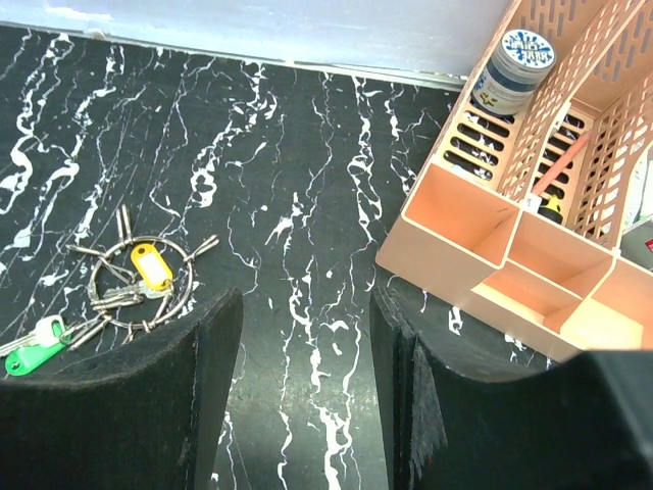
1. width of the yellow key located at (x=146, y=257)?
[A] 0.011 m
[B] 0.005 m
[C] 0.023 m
C
